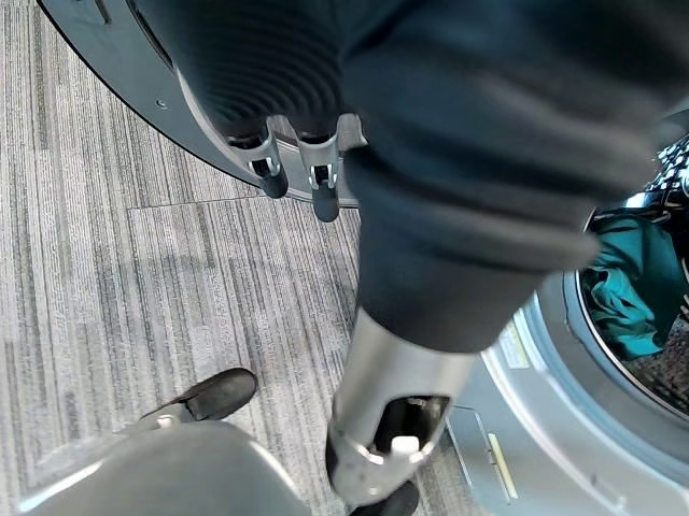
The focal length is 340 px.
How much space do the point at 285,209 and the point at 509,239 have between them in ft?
2.063

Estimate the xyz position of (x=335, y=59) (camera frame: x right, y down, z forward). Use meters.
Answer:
(-0.003, -0.042, 0.065)

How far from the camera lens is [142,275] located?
1.828ft

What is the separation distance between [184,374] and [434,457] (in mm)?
443

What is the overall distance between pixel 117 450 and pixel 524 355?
1.249ft

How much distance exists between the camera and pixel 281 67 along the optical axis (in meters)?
0.070

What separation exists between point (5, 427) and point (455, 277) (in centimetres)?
67.4

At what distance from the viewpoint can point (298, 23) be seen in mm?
60

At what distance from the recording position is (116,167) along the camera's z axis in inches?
23.16

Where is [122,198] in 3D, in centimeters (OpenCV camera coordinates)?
(-39.4, -13.6, 57.8)

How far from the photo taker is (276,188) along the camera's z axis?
0.559ft

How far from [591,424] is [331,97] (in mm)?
393

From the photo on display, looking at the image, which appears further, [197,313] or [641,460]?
[197,313]

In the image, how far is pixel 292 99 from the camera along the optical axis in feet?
0.263

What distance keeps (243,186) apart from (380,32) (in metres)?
0.645

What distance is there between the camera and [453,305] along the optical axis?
73mm

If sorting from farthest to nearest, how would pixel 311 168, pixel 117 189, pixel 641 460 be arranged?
pixel 117 189, pixel 641 460, pixel 311 168

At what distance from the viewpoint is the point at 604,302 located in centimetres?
35.2

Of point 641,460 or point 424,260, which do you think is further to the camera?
point 641,460

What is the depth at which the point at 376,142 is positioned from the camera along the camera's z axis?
0.214 feet

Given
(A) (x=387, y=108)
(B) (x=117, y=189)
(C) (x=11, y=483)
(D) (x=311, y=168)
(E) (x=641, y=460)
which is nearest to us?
(A) (x=387, y=108)

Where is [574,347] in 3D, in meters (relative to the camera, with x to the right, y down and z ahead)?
(0.234, 0.074, 0.358)
